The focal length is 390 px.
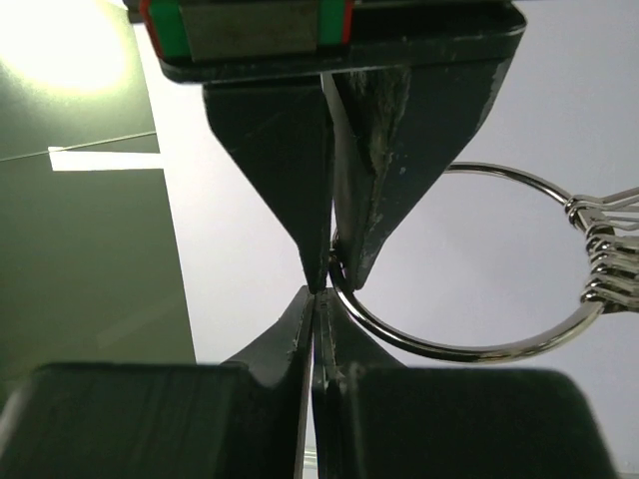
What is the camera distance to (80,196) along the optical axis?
906mm

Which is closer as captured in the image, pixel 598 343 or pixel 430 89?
pixel 430 89

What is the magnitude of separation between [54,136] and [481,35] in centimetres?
108.1

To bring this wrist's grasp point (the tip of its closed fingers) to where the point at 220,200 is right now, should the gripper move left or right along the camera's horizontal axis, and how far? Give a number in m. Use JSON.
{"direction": "left", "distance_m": 0.199}

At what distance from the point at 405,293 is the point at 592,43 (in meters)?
0.48

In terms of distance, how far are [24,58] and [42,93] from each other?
0.08 metres

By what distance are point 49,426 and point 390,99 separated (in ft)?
0.23

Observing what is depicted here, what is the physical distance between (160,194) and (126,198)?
9.6cm

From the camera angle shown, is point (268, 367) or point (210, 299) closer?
point (268, 367)

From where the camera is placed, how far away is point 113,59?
810mm

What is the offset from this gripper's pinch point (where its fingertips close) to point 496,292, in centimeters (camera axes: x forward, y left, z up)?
(51.7, -30.5, -6.5)

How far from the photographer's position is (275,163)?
0.08 metres

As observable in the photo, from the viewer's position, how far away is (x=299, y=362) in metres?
0.07

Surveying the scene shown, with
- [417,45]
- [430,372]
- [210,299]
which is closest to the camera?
[430,372]

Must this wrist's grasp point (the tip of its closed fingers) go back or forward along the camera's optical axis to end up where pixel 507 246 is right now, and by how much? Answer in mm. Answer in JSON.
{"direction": "forward", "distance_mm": 496}

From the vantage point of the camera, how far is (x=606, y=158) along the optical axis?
58.0 cm

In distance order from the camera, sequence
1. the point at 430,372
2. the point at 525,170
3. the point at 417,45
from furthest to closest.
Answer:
the point at 525,170
the point at 417,45
the point at 430,372

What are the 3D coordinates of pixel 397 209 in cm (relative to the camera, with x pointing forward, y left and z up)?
(9.4, -1.8, 0.9)

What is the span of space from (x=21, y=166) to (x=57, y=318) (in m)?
0.40

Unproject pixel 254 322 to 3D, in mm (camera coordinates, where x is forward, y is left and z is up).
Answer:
(813, 142, -163)

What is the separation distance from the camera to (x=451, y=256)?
67.3 centimetres

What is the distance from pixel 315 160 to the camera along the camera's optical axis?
0.08m

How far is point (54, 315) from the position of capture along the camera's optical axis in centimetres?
102.1

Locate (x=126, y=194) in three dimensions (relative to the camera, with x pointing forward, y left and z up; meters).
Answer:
(0.868, 0.441, 0.114)

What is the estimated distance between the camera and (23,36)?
85.4cm

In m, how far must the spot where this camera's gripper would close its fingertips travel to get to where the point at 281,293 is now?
0.64
